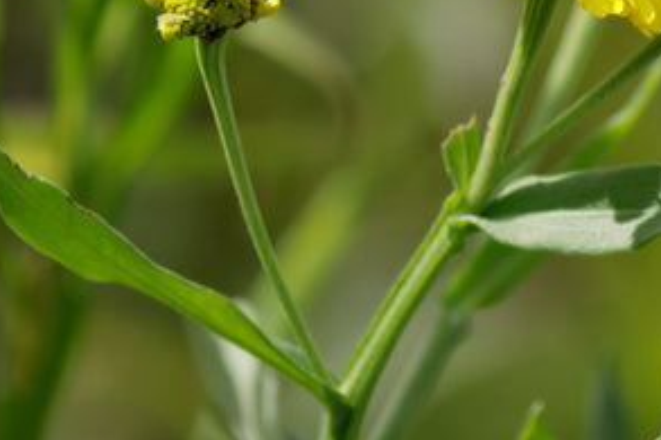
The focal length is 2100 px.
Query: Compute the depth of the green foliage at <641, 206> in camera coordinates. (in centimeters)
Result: 19.8cm
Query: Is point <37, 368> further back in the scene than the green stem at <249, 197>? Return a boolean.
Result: true
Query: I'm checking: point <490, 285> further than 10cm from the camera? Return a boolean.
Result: true
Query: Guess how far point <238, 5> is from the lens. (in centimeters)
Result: 19.7cm
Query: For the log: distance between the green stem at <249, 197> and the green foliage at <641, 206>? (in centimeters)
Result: 3.7cm
